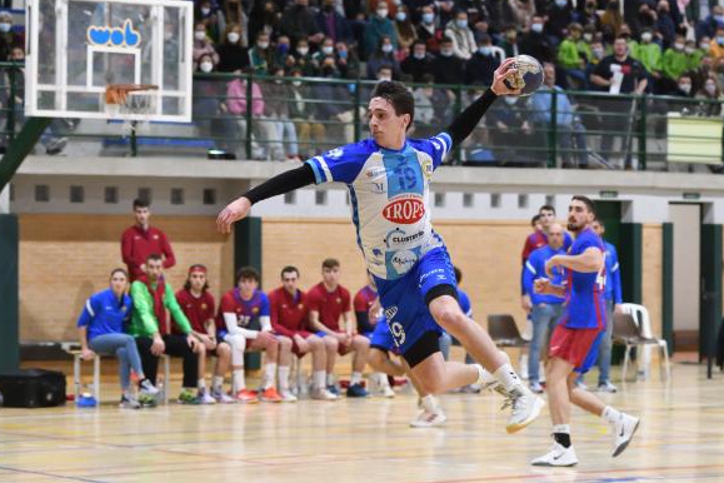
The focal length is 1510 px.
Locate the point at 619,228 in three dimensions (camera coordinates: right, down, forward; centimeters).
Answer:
(446, -23, 2605)

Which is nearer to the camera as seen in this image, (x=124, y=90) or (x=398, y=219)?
(x=398, y=219)

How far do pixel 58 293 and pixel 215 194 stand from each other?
9.25 feet

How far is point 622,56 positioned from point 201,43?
8.01 meters

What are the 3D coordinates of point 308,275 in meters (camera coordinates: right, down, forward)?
(-0.83, 0.53, 23.15)

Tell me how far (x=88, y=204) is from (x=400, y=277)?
12.7 m

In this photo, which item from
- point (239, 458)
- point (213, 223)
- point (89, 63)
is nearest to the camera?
point (239, 458)

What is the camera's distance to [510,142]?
24565 mm

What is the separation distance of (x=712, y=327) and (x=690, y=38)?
995cm

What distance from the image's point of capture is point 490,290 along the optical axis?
81.3 feet

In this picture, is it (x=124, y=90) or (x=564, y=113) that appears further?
(x=564, y=113)

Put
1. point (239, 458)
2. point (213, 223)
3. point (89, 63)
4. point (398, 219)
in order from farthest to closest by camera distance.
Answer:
point (213, 223) → point (89, 63) → point (239, 458) → point (398, 219)

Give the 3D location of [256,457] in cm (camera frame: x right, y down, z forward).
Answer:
(-86, 177, 1234)

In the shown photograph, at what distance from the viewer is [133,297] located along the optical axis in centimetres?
1791

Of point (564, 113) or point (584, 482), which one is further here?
point (564, 113)

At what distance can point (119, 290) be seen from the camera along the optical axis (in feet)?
58.8

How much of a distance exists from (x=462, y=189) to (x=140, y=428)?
412 inches

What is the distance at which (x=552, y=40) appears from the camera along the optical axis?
27.0 m

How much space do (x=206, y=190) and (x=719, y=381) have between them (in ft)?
26.8

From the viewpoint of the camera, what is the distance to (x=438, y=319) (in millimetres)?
9441

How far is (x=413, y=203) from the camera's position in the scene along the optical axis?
9871 mm

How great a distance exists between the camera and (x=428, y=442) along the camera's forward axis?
1376cm

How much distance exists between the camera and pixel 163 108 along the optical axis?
18.8 meters
